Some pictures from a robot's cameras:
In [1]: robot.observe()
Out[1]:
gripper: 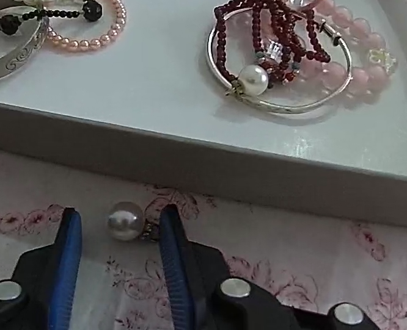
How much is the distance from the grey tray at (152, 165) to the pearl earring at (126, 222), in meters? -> 0.021m.
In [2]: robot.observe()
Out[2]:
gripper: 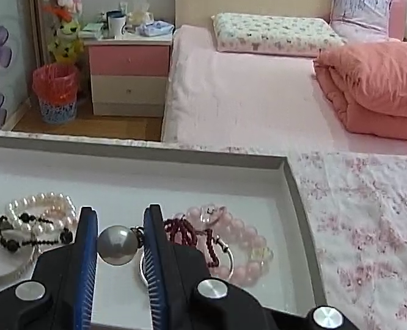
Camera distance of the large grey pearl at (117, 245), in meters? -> 0.116m.
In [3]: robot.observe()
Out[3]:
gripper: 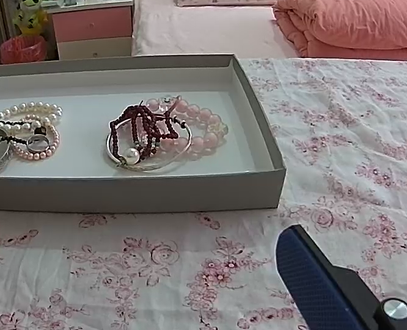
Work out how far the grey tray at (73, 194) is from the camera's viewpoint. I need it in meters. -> 0.242m.
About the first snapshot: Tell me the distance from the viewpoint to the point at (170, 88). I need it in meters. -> 0.167m.
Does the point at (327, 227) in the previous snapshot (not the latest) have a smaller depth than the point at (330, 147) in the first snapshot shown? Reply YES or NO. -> NO.
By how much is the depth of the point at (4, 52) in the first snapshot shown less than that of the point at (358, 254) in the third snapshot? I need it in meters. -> 0.064m.
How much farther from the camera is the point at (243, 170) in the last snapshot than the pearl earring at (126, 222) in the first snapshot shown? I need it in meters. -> 0.178m.
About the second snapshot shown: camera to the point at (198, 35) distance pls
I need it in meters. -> 1.933m.
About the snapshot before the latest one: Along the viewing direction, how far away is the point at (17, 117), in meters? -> 1.956m.
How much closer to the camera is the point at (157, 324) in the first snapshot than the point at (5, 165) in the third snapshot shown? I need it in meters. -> 0.177m.
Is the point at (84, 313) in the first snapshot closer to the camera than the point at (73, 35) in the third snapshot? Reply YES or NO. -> YES.
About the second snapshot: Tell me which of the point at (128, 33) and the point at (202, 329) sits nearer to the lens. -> The point at (202, 329).
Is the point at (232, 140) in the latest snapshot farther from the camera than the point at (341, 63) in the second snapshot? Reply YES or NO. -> NO.
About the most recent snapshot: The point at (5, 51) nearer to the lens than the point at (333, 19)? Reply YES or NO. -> NO.
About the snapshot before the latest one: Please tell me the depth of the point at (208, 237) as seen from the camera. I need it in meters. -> 0.302m.
